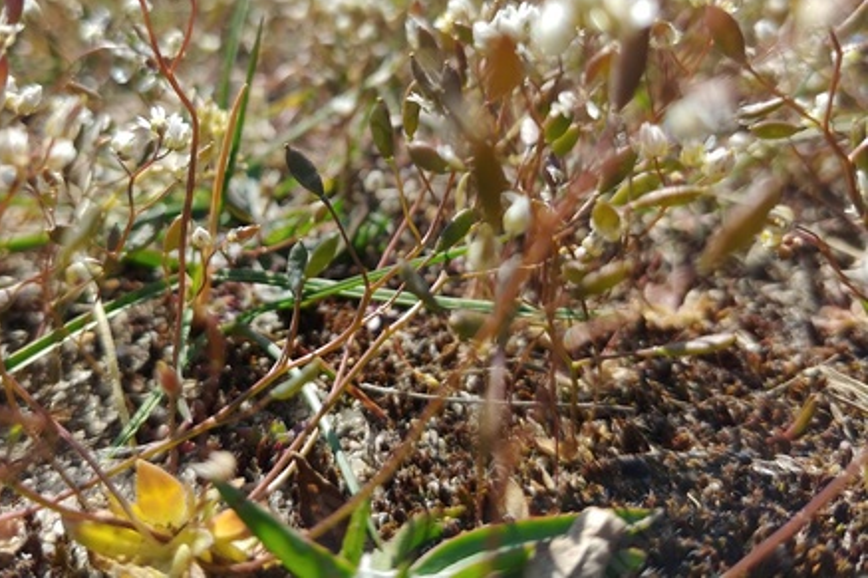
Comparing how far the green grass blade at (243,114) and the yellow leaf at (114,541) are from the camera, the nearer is the yellow leaf.
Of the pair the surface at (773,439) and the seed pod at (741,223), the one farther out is the surface at (773,439).
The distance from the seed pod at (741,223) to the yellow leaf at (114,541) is 57 mm.
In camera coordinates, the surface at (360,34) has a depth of 237 mm.
